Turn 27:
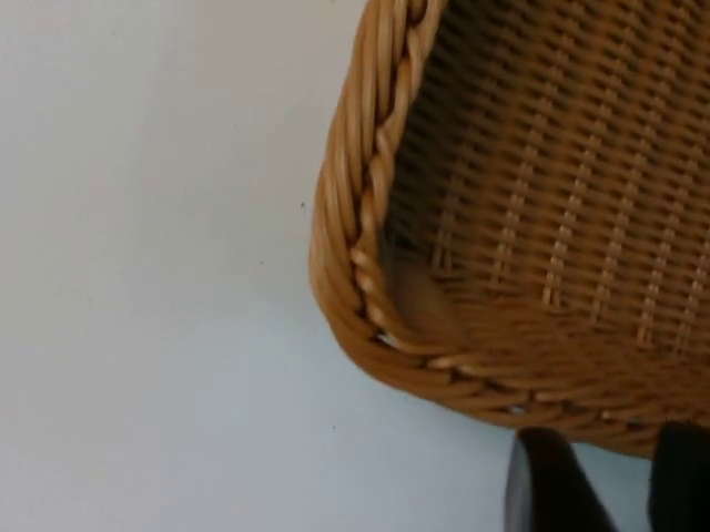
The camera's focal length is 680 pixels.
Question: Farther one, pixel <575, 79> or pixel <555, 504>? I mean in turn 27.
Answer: The farther one is pixel <575, 79>.

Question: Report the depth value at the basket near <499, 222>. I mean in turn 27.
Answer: 22.8 centimetres from the camera.

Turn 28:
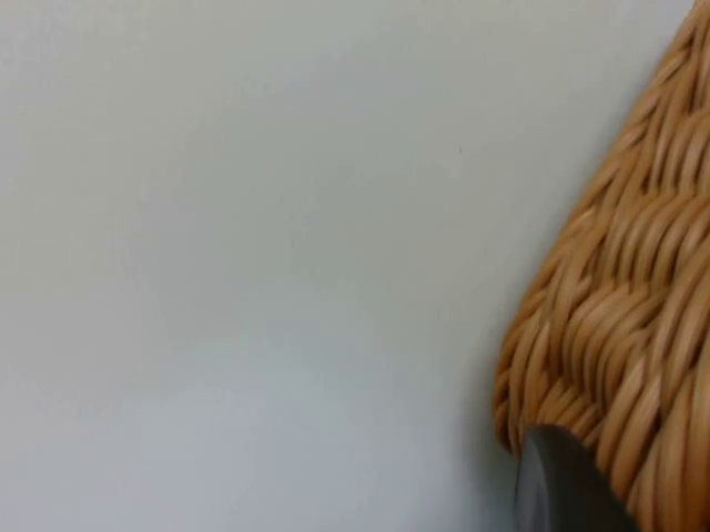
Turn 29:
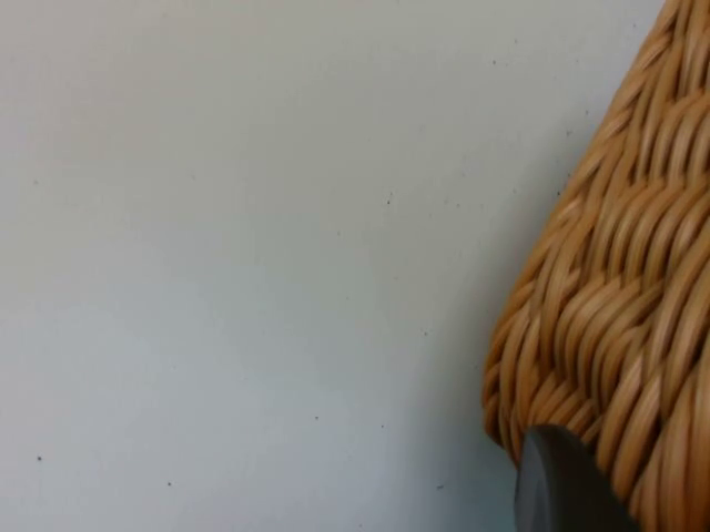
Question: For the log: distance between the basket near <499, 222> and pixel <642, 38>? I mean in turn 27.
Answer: Somewhere around 8.7 centimetres.

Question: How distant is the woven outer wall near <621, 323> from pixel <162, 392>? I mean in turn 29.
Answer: Approximately 12.2 centimetres.

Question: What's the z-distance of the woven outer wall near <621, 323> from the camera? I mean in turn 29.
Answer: Its depth is about 13.9 centimetres.

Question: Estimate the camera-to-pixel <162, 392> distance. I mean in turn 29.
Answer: Maybe 19.1 centimetres.

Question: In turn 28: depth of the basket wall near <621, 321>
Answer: It's roughly 13.6 centimetres from the lens.

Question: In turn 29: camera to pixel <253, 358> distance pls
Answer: Estimated at 20.4 centimetres.

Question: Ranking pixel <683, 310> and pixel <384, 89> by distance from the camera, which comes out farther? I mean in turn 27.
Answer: That's pixel <683, 310>.

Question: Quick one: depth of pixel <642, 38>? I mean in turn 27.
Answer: About 24.3 centimetres.

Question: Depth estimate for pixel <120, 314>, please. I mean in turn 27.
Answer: Somewhere near 19.2 centimetres.

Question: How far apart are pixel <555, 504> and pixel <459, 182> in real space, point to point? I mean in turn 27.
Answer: I get 14.5 centimetres.

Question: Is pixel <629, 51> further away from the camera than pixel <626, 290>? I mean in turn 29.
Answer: yes

